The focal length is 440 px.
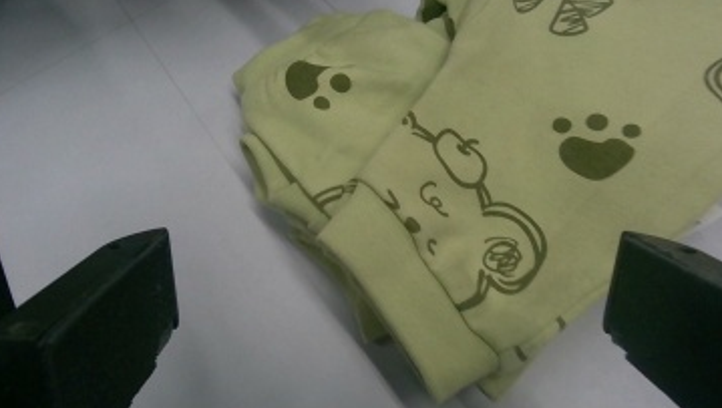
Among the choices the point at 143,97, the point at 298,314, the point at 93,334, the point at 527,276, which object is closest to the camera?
the point at 93,334

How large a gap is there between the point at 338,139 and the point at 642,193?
0.10m

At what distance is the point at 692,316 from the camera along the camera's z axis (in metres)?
0.07

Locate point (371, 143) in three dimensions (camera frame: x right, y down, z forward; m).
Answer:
(0.003, -0.021, 0.157)

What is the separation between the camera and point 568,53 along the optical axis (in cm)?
18.0

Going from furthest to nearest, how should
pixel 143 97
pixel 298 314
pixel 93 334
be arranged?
pixel 143 97
pixel 298 314
pixel 93 334

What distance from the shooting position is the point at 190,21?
24.2 cm

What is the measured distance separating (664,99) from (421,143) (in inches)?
3.68

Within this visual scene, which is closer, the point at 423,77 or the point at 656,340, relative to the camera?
the point at 656,340

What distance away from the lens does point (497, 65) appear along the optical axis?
174 millimetres

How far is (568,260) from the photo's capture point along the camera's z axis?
14.1 cm

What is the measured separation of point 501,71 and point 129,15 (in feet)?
0.69

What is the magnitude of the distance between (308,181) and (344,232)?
1.21 inches

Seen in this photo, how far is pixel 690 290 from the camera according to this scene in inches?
2.91

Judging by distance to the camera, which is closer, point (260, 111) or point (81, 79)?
point (260, 111)

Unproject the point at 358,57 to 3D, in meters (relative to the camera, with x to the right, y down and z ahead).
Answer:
(-0.001, -0.058, 0.174)

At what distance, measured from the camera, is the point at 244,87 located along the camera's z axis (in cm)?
18.3

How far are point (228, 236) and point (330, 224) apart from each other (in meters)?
0.07

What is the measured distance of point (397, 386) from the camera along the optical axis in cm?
15.2

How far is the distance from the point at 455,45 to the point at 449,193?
0.06 meters

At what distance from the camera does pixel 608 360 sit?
0.15 m

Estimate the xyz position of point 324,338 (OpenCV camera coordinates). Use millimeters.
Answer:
(-14, 50, 161)
